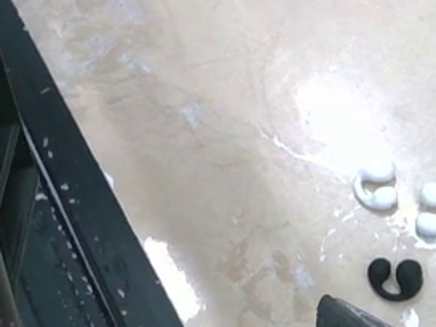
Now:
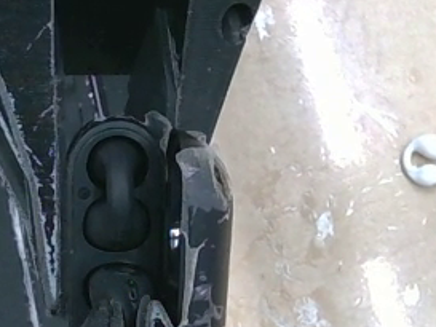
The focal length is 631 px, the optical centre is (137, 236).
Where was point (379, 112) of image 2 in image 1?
[320, 157]
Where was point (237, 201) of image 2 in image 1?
[214, 282]
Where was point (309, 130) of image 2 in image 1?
[260, 194]
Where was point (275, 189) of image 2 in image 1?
[246, 258]
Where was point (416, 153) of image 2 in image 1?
[365, 182]
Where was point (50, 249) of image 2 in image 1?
moved
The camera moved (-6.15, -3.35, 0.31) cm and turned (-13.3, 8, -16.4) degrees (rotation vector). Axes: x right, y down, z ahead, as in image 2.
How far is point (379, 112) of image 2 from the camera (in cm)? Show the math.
Same point in image 1: (320, 157)
Lens distortion: small
Without the rotation = (320, 157) rotated by (13.3, -8, 16.4) degrees = (271, 53)
Parallax in x = 271 - 379 = -108 px
Pixels from centre = 271 - 137 = 134 px
Depth = (focal length · move right - pixels from centre · move ahead) / parallax = (631 · (-6.15) - 134 · 0.31) / (-108) = (-3880.65 - 41.54) / (-108) = -3922.19 / (-108) = 36.3 cm
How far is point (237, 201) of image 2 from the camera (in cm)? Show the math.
Same point in image 1: (214, 282)
Lens distortion: small
Without the rotation = (214, 282) rotated by (13.3, -8, 16.4) degrees = (131, 144)
Parallax in x = 131 - 237 = -106 px
Pixels from centre = 131 - 137 = -6 px
Depth = (focal length · move right - pixels from centre · move ahead) / parallax = (631 · (-6.15) - (-6) · 0.31) / (-106) = (-3880.65 - (-1.86)) / (-106) = -3878.79 / (-106) = 36.6 cm
